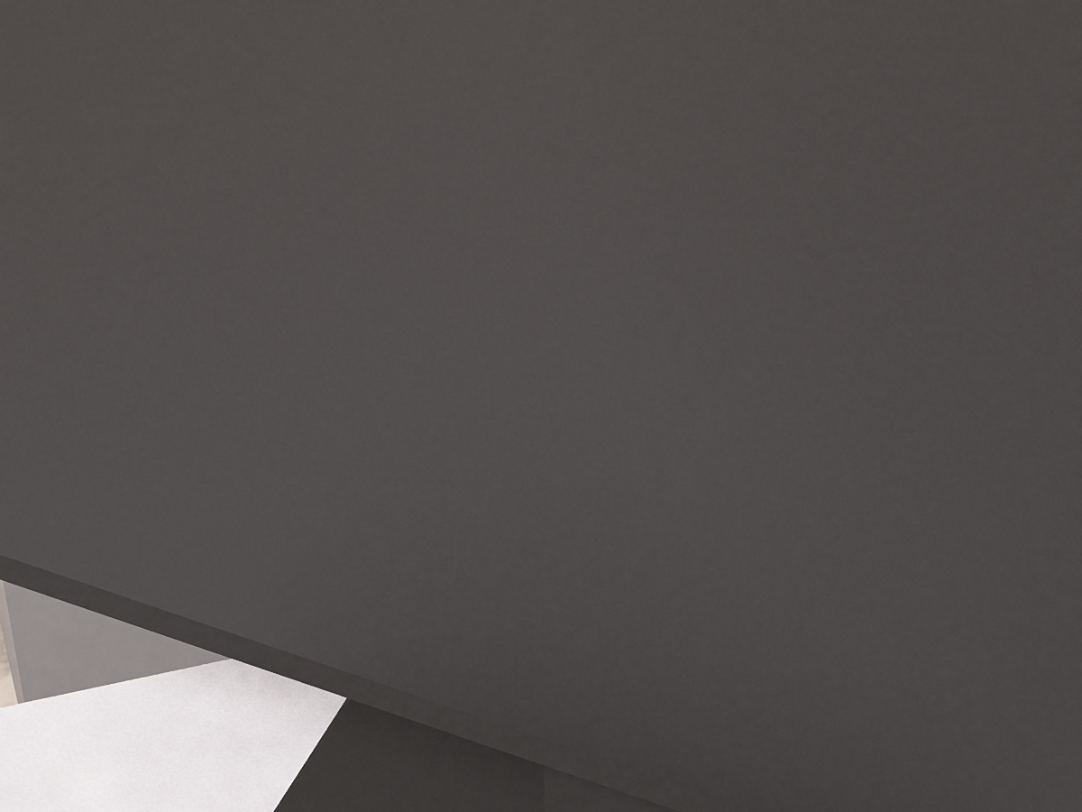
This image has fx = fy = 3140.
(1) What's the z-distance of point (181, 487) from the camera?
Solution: 0.792 meters
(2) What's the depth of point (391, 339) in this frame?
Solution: 0.724 meters
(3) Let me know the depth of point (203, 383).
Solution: 0.762 meters
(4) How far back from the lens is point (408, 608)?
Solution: 0.786 meters
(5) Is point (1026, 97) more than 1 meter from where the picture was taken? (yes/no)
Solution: no
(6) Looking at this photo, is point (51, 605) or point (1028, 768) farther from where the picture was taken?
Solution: point (51, 605)
